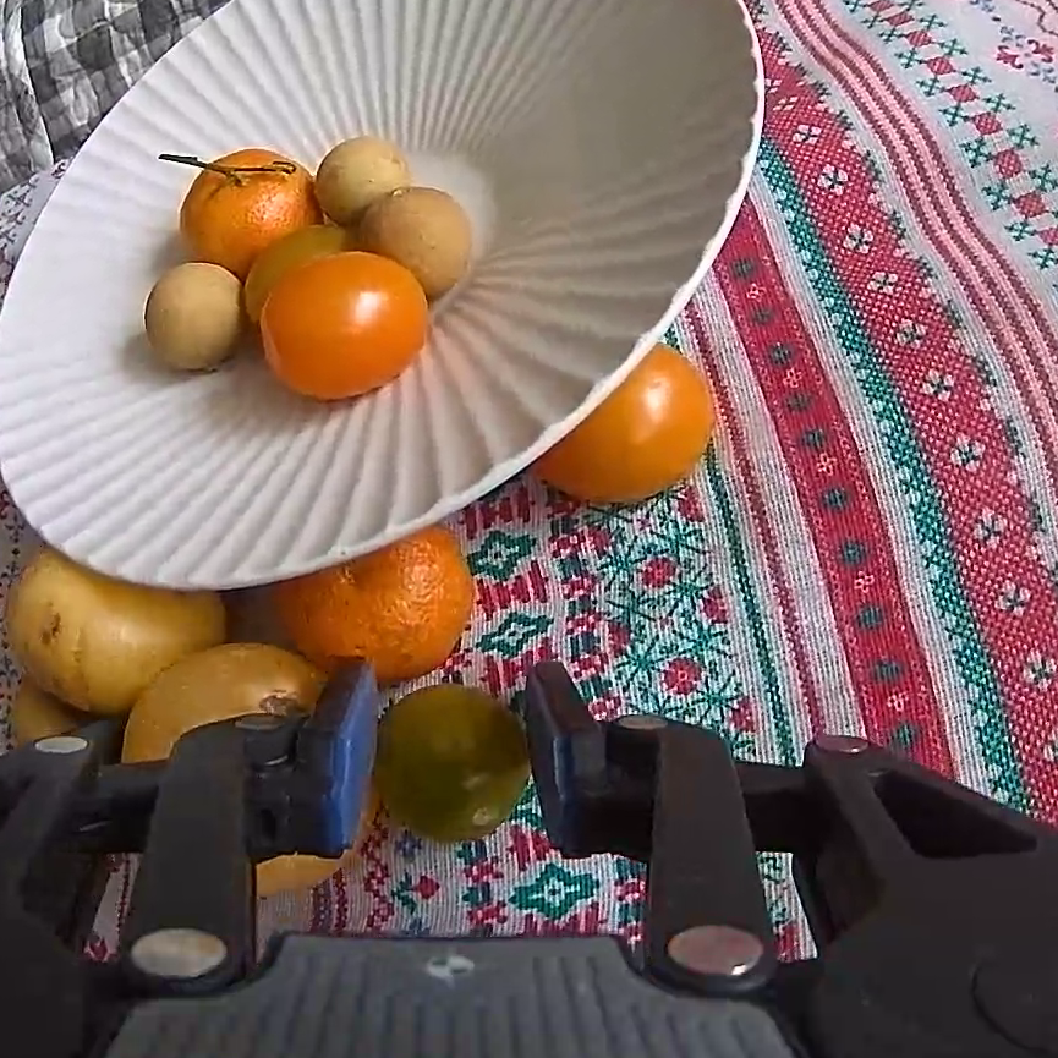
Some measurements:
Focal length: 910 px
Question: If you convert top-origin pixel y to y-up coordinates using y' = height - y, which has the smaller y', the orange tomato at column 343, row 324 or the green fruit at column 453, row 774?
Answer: The green fruit.

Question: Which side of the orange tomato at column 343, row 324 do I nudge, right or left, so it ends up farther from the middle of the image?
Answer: Right.

